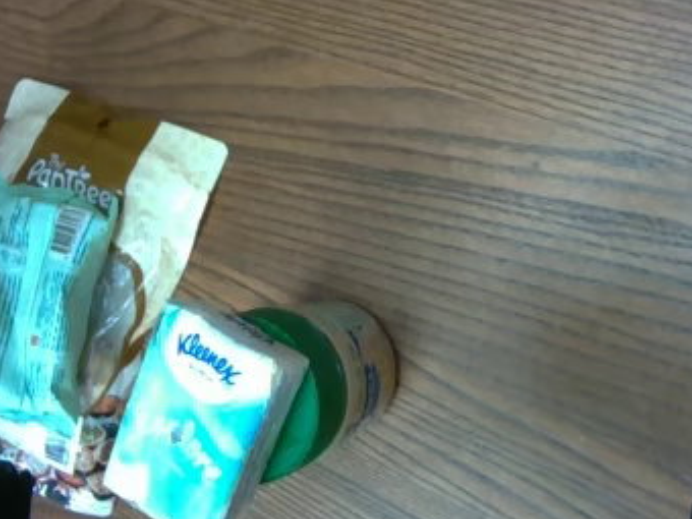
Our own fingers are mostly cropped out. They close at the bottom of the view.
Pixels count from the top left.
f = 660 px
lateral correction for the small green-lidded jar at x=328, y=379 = left
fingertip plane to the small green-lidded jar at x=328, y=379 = 5.3 inches
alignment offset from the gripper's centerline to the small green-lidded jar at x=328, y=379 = left: 0.8 inches / down: 2.9 inches
